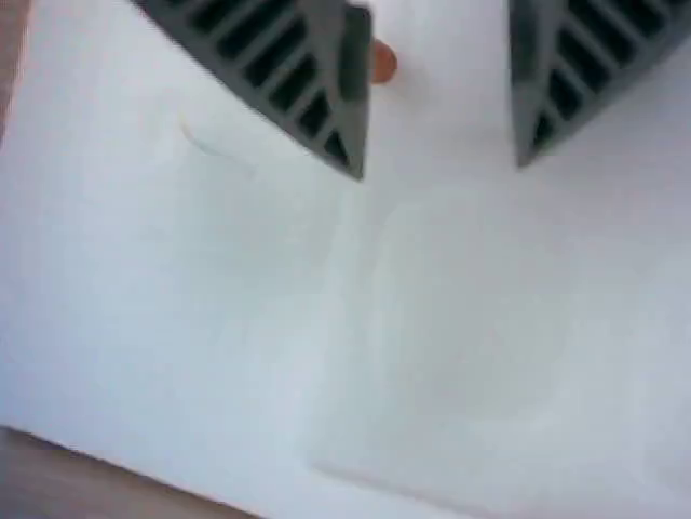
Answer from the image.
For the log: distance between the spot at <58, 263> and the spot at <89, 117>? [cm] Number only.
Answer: 5.5
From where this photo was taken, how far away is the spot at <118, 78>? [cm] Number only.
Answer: 18.1
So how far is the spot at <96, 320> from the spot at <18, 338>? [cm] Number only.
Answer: 2.7
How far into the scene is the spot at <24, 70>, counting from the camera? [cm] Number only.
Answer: 17.2
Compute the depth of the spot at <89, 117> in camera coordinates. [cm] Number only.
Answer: 18.1
